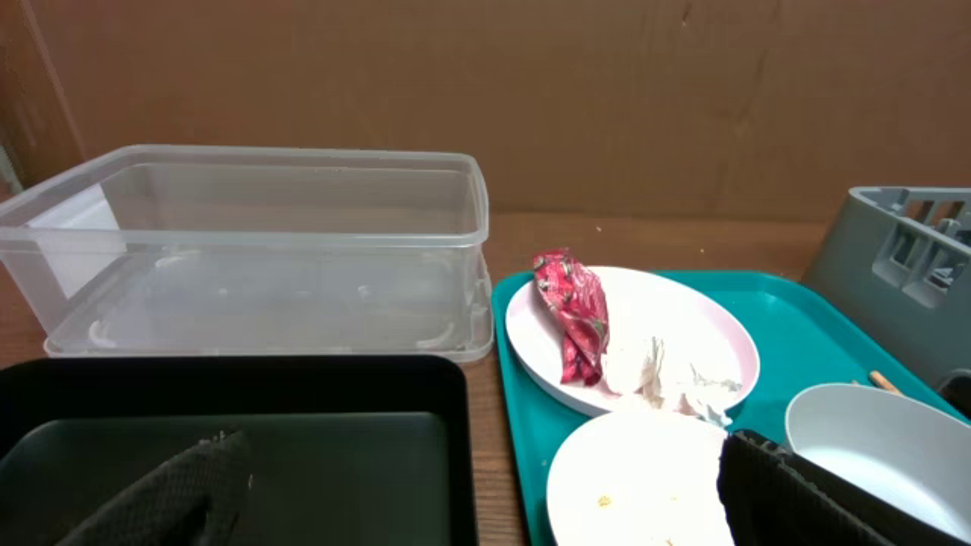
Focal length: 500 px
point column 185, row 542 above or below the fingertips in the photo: below
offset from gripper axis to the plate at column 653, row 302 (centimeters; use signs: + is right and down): (14, 14)
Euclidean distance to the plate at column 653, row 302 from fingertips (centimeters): 36
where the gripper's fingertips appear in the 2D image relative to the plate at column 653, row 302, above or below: below
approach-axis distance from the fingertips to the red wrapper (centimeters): 29
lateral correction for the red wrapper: right
